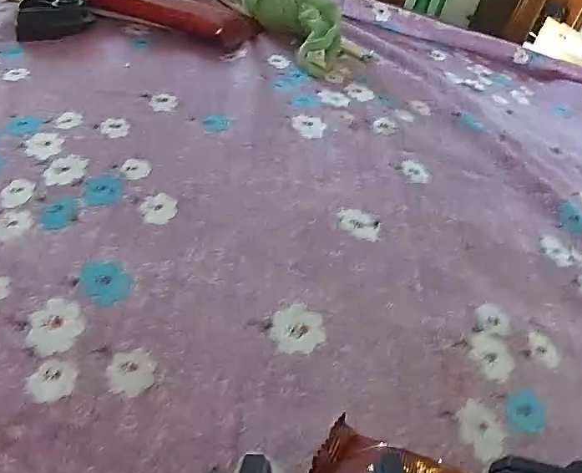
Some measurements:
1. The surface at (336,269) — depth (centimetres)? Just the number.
23.6
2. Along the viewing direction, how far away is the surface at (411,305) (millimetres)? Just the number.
231
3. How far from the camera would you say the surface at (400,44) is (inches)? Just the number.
20.6
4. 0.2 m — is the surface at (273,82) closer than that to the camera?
no
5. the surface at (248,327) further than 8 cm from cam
yes
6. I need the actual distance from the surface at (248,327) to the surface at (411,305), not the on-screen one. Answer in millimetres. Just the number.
78
